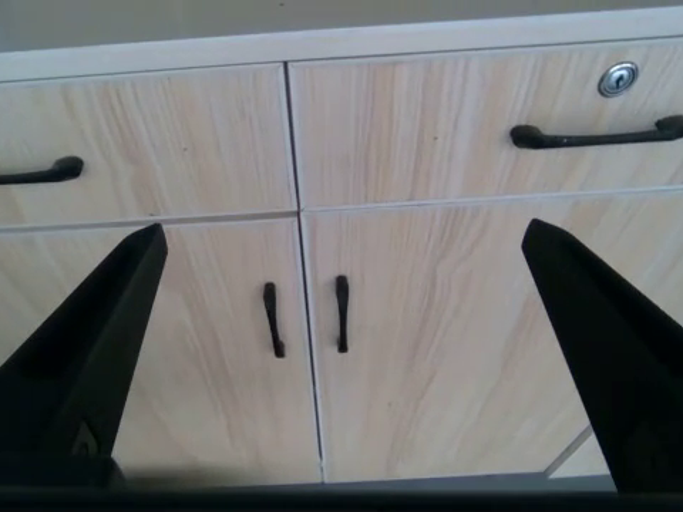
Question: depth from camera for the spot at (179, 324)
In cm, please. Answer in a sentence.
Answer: Along the camera's viewing axis, the spot at (179, 324) is 53.6 cm out.

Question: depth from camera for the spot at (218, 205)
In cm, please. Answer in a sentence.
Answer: Along the camera's viewing axis, the spot at (218, 205) is 39.2 cm out.

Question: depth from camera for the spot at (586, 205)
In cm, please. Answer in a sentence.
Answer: Along the camera's viewing axis, the spot at (586, 205) is 45.1 cm out.

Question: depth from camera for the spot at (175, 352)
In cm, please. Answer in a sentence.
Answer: Along the camera's viewing axis, the spot at (175, 352) is 58.7 cm out.

